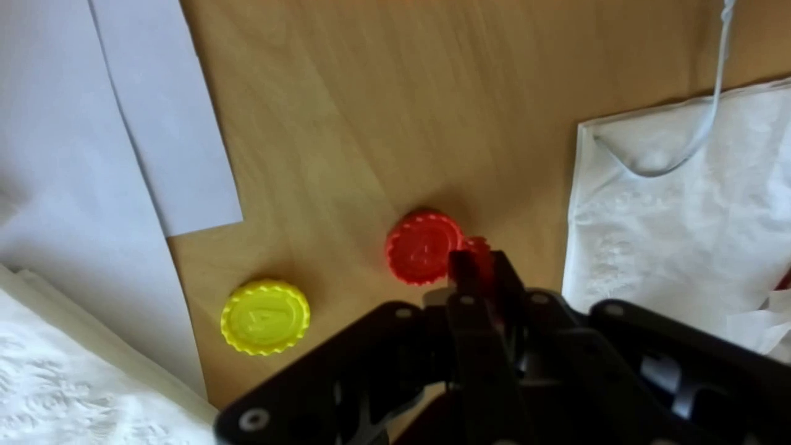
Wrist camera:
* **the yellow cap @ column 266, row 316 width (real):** 3.1 cm
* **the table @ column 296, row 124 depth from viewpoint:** 14.3 cm
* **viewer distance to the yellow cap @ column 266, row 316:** 16.6 cm
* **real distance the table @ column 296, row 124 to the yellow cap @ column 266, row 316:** 7.1 cm
